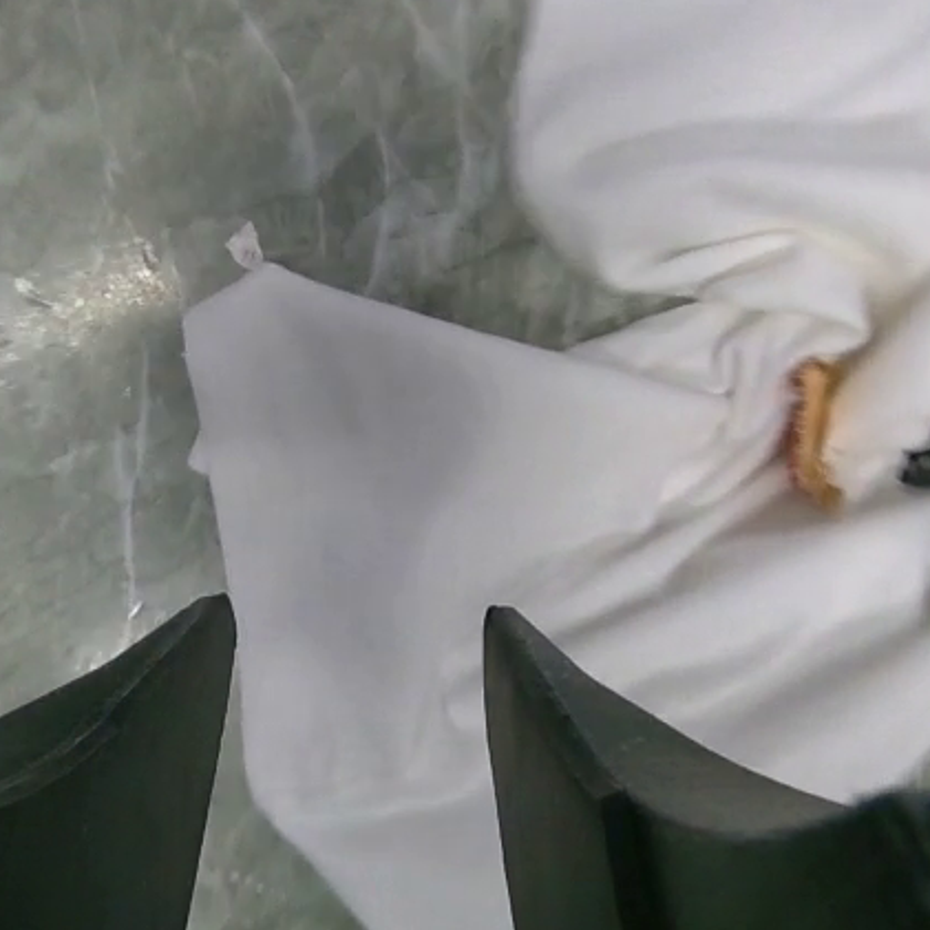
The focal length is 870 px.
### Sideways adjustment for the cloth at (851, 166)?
12.8 cm to the right.

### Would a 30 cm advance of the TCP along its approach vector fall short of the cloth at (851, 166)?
nope

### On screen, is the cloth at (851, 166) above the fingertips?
Yep.

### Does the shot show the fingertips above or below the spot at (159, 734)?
Above.

